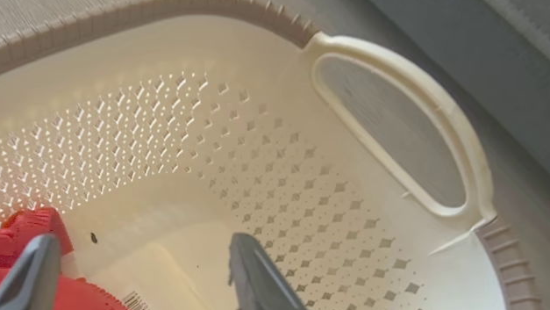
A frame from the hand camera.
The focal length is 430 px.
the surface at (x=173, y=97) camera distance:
9.6 inches.
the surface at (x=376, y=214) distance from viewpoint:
9.5 inches.
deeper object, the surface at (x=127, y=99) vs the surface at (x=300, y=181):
The surface at (x=300, y=181).
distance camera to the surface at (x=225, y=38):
8.9 inches.
